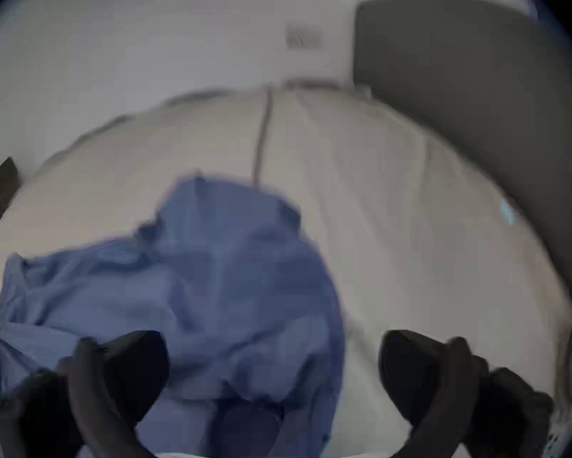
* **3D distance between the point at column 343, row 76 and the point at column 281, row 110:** 66.8 cm
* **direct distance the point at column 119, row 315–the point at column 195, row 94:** 89.4 cm
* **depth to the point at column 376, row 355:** 12.6 cm
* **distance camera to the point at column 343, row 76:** 82.5 cm
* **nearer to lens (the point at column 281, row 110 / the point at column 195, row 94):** the point at column 281, row 110
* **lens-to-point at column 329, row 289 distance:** 16.1 cm
